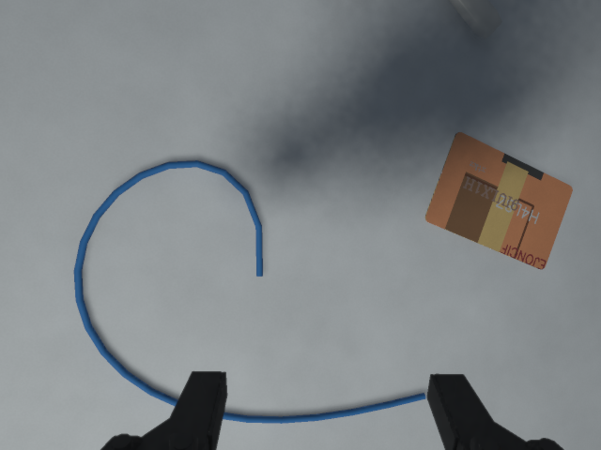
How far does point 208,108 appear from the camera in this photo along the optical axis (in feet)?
0.716

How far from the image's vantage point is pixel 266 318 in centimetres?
23.1

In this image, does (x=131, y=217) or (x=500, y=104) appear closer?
(x=131, y=217)

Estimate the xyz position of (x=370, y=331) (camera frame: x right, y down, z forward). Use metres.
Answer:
(0.038, 0.058, 0.246)

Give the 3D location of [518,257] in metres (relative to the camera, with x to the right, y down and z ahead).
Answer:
(0.129, 0.019, 0.265)

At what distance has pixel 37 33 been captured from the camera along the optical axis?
0.653ft

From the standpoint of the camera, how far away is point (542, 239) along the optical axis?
26.8 cm

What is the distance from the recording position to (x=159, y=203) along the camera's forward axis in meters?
0.216

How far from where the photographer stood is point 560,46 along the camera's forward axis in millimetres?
264

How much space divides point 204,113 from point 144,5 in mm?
56

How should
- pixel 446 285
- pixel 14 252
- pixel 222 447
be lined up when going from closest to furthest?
pixel 14 252 → pixel 222 447 → pixel 446 285

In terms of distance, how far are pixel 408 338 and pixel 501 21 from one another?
0.599 ft

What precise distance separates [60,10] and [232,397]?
200 mm

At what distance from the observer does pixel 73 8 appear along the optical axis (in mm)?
202

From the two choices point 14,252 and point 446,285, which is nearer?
point 14,252

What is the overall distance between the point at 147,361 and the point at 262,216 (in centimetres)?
9.0

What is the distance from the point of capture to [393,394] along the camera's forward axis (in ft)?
0.825

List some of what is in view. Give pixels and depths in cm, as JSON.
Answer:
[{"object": "card", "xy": [499, 202], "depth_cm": 25.9}]
